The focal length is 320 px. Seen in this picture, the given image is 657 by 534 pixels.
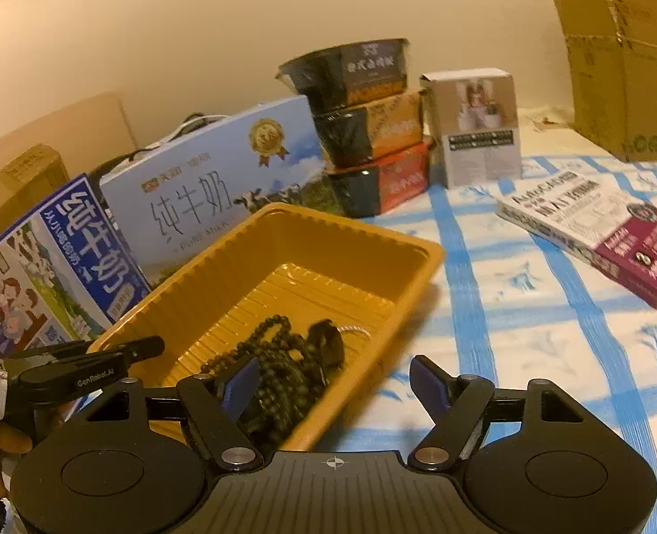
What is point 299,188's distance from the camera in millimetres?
424

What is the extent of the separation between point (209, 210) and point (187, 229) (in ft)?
0.109

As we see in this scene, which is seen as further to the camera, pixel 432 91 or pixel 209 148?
pixel 432 91

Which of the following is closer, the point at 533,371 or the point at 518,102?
the point at 533,371

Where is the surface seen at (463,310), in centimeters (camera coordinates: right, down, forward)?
(12.3, 3.9, 28.0)

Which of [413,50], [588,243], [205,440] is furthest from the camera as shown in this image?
[413,50]

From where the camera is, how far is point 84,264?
1.119 feet

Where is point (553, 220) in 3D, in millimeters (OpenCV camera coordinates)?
(265, -58, 321)

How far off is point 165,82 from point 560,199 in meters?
1.341

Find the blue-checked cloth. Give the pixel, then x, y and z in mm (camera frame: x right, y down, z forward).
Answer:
[534, 330], at (174, 52, 236)

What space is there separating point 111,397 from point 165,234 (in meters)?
0.303

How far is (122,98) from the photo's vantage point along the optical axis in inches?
42.89

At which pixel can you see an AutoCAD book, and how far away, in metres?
(600, 237), 0.271 metres

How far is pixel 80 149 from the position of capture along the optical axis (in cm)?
93.5

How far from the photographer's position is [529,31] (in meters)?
0.711

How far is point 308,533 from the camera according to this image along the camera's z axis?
0.121ft

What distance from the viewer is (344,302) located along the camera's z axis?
1.056 feet

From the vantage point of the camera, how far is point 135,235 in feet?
1.036

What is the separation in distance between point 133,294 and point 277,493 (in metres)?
0.459
